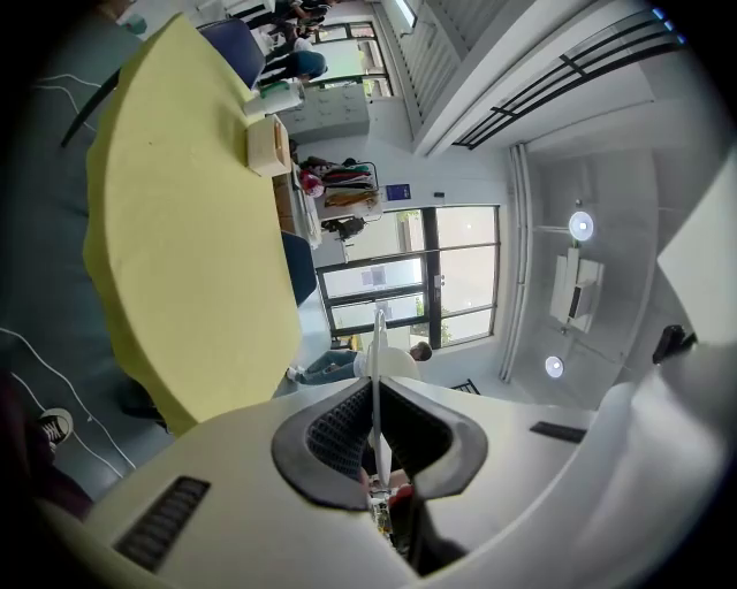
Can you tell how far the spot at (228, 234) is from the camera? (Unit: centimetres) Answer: 39.7 cm.
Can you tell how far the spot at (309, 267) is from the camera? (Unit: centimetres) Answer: 89.0 cm.
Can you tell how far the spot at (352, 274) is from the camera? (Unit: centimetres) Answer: 370.3 cm.
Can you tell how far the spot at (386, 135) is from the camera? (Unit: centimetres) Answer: 261.3 cm.
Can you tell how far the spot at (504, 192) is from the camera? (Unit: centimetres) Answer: 304.8 cm.
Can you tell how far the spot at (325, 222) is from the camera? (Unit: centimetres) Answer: 276.5 cm.
